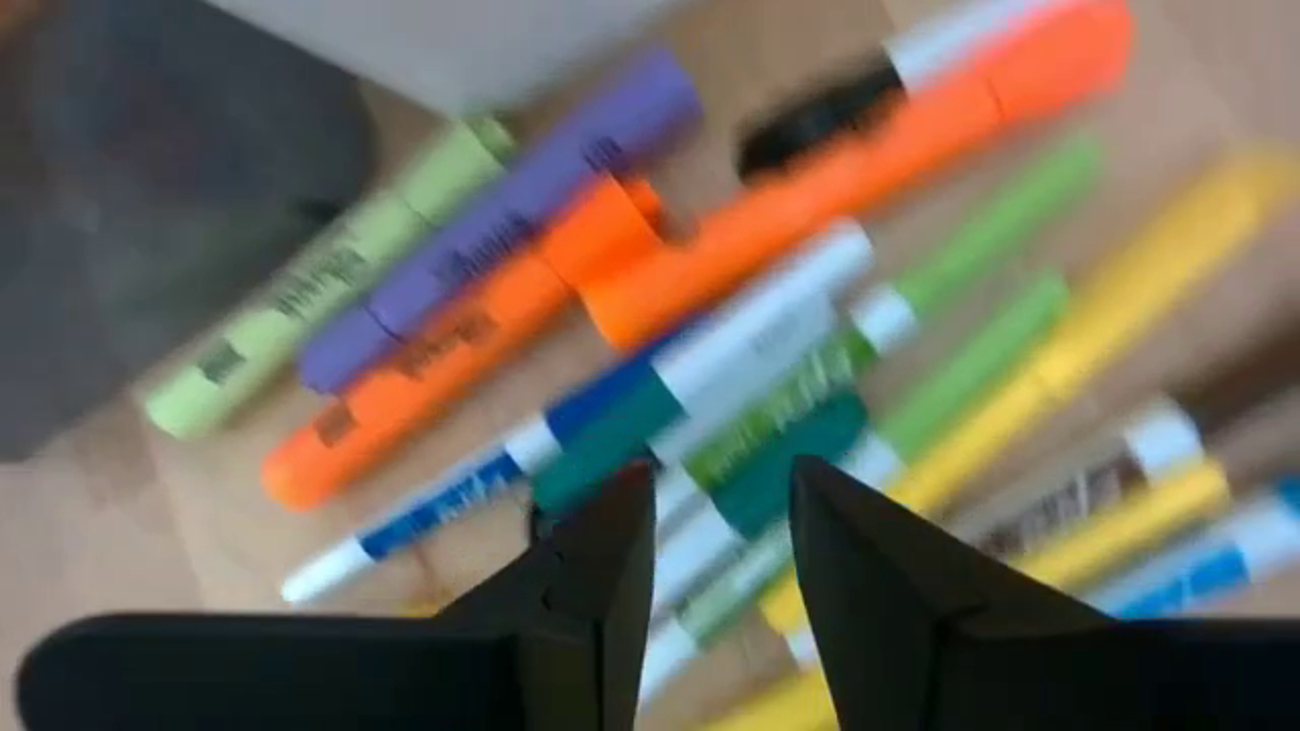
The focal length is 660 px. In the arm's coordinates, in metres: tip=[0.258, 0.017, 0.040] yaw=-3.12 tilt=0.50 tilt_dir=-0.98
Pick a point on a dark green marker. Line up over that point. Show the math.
Dark green marker: pixel (764, 451)
Where the gripper would land: (748, 463)
Error right in the picture ~ 0.004 m
Error up in the picture ~ 0.003 m
Picture right, in the arm's axes = (cos(yaw), sin(yaw)) = (cos(-3.12), sin(-3.12)) = (-1.000, -0.022)
Picture up, in the arm's axes = (-sin(yaw), cos(yaw)) = (0.022, -1.000)
Move = error right * picture right + error up * picture up = 0.004 * (-1.000, -0.022) + 0.003 * (0.022, -1.000) = (-0.004, -0.003) m
Goal = tip + move = (0.258, 0.017) + (-0.004, -0.003) = (0.254, 0.014) m
Distance to move = sqrt((-0.004)**2 + (-0.003)**2) = 0.005 m
Already lined up (within 0.02 m)? 0.005 < 0.02, so yes
